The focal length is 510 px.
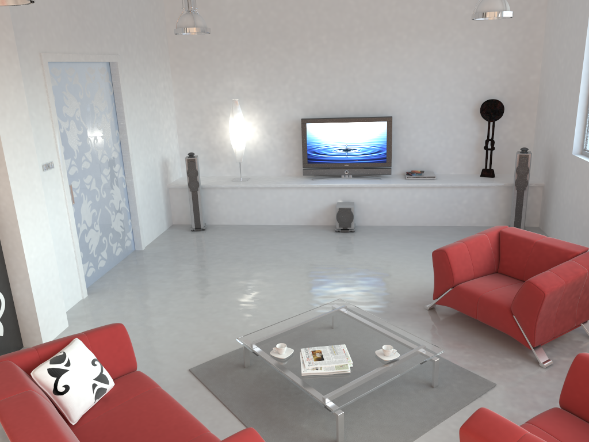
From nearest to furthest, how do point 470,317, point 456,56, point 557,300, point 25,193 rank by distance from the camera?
point 557,300 → point 25,193 → point 470,317 → point 456,56

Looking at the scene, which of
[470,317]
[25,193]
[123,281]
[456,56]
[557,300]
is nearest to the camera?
[557,300]

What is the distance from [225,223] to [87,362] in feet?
16.0

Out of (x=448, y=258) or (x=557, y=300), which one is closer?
(x=557, y=300)

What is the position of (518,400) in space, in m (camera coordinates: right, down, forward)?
(1.60, 1.28, 3.64)

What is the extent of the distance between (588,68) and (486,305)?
11.0 ft

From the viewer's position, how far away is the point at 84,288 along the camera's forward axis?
5567 mm

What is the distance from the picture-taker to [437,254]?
4738mm

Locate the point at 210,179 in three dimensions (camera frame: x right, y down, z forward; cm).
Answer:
(-134, -66, 815)

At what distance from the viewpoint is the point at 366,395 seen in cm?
374

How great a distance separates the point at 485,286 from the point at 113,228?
174 inches

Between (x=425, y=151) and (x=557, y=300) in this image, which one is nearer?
(x=557, y=300)

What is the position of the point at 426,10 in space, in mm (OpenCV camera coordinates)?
(1874, -2992, 7240)

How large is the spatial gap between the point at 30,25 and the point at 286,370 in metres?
3.87

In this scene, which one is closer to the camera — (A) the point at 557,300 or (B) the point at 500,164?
(A) the point at 557,300

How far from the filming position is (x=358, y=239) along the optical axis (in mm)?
7082

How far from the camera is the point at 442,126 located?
7676 millimetres

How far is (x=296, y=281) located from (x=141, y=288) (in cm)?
176

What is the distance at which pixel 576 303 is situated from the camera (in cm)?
424

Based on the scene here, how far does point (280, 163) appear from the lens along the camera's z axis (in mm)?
8194

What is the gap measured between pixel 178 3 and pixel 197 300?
188 inches

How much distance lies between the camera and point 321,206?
303 inches

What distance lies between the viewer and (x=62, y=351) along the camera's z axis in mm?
3148
